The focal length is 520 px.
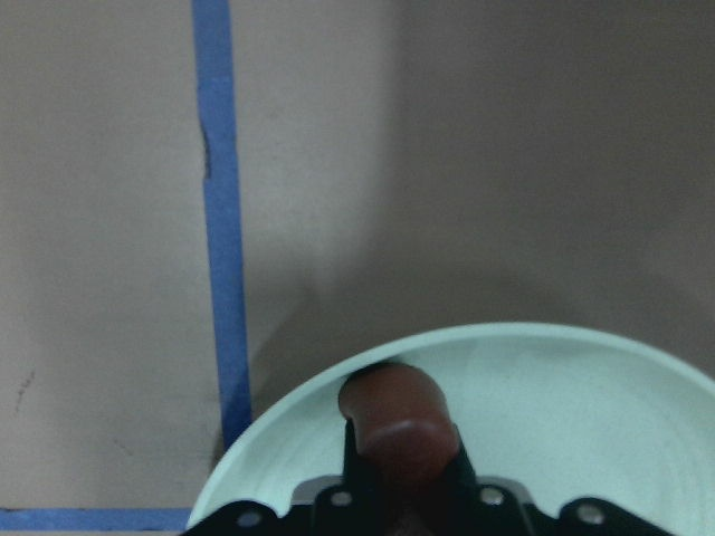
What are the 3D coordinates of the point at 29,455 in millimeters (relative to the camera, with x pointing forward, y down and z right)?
(178, 65, -115)

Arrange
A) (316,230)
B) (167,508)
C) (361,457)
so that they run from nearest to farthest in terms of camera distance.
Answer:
1. (361,457)
2. (316,230)
3. (167,508)

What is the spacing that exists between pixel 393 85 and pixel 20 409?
0.524 feet

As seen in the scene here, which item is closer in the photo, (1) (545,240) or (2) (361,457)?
(2) (361,457)

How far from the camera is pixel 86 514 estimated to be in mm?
186

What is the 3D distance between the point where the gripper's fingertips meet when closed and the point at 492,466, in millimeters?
34

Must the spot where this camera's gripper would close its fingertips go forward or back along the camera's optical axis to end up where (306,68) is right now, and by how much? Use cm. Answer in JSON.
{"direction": "back", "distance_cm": 2.0}

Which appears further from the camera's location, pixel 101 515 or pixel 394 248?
pixel 101 515

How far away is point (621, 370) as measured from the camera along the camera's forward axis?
163 mm

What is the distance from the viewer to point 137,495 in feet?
0.60

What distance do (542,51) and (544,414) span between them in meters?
0.11

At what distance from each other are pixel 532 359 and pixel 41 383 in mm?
158

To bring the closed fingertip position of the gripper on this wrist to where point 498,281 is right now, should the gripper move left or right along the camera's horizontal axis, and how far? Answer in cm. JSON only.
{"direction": "right", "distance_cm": 3.1}

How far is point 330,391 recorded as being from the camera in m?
0.16

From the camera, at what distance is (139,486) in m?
0.18

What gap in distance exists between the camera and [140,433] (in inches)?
6.91

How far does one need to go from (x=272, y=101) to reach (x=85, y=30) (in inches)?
2.04

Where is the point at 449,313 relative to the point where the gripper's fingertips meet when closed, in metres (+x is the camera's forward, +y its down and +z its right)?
(0.003, -0.044, 0.016)

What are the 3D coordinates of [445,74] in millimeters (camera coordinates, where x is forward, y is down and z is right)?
(142, -53, 23)

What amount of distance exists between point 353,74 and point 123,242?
0.08 metres

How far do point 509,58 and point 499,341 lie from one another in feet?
0.27

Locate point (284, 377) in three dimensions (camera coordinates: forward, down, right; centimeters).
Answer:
(17.0, 3.7, -2.6)

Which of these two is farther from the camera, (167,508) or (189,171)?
(167,508)

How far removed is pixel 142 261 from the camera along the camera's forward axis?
6.18 inches

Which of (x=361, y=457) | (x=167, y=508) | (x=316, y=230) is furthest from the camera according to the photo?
(x=167, y=508)

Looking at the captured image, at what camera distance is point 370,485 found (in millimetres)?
122

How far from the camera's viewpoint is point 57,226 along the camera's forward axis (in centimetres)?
15.3
